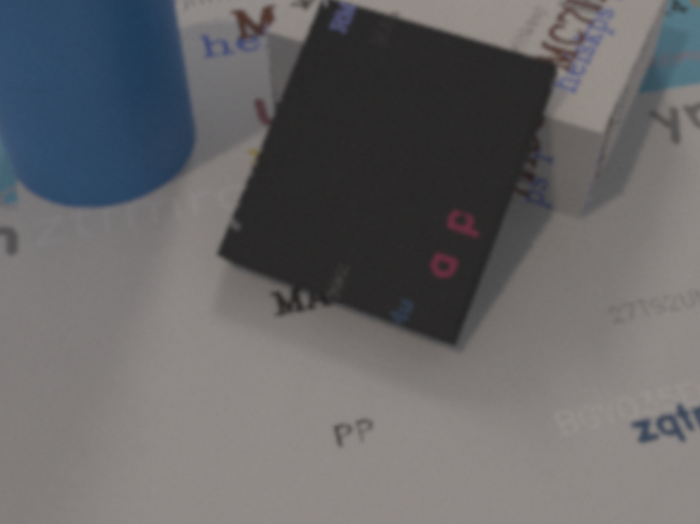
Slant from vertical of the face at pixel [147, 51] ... 0°
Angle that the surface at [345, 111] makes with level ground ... 31°
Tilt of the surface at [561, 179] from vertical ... 0°
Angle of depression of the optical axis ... 50°
